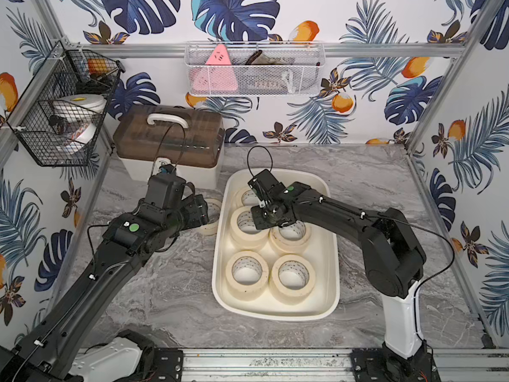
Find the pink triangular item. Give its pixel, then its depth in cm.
(218, 76), 88.6 cm
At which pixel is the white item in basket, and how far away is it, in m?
(83, 112), 0.819 m
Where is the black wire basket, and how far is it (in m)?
(60, 123), 0.958 m
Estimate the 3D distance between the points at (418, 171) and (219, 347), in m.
0.96
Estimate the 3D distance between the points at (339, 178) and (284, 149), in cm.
23.8
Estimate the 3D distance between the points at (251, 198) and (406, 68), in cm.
65.2
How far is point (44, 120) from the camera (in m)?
0.81
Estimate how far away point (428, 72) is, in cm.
101.8
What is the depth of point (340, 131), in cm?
122.6
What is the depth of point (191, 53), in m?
0.94
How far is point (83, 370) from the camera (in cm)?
49.4
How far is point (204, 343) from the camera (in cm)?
79.8
